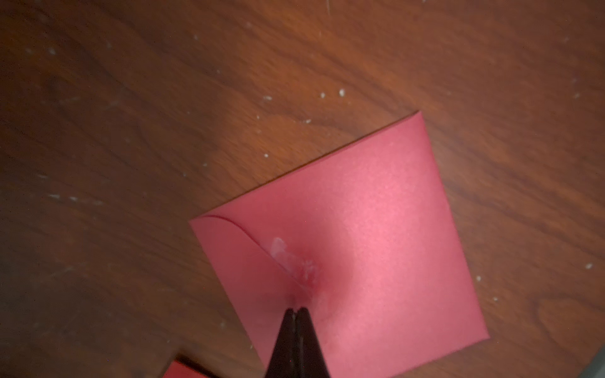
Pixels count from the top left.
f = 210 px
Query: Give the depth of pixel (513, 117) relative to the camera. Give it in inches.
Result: Approx. 3.5 in
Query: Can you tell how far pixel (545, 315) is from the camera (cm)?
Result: Approx. 10.7 cm
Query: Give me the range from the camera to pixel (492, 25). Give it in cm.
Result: Approx. 8.4 cm
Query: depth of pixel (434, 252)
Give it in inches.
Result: Approx. 3.9 in
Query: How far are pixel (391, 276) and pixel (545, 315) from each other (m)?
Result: Approx. 0.084 m
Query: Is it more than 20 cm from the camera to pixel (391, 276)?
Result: Nope
